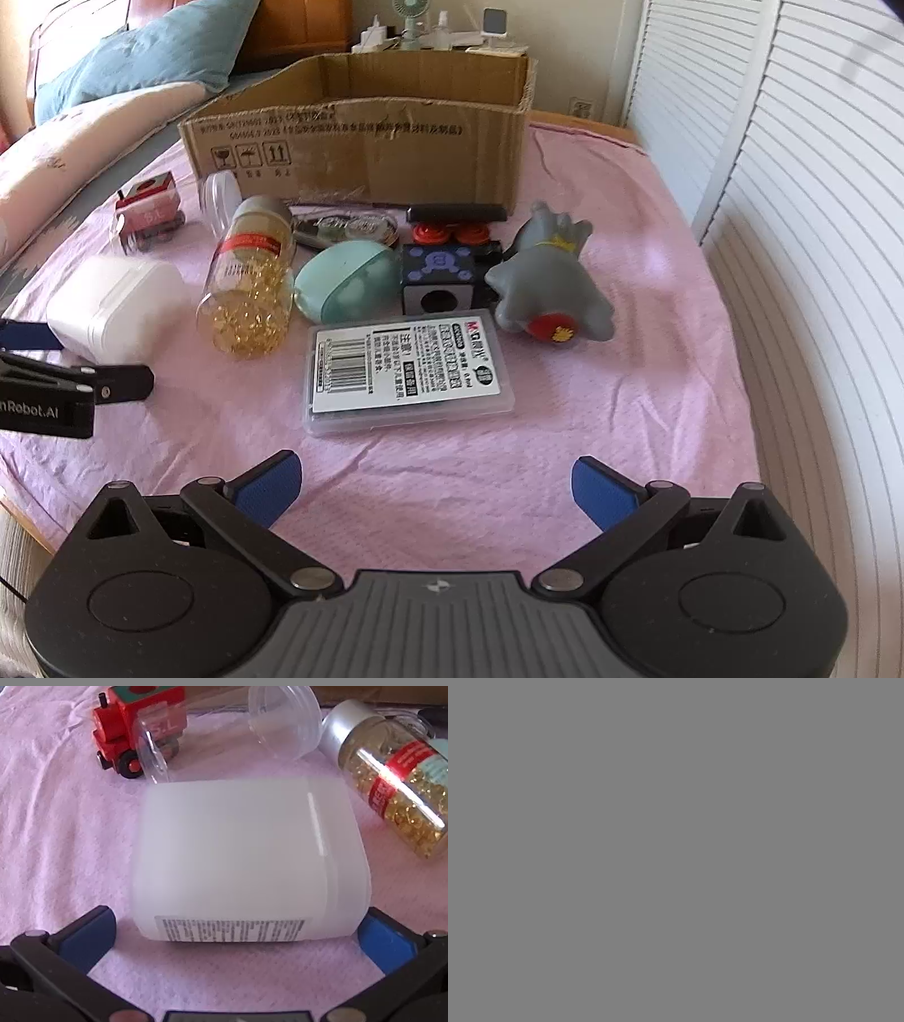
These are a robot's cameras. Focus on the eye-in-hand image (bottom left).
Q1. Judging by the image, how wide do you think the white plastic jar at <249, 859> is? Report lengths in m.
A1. 0.079

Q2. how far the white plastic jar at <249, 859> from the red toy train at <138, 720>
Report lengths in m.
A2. 0.094

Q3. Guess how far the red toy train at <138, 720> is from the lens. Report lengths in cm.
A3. 16.9

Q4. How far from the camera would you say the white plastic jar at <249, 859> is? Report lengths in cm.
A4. 12.0

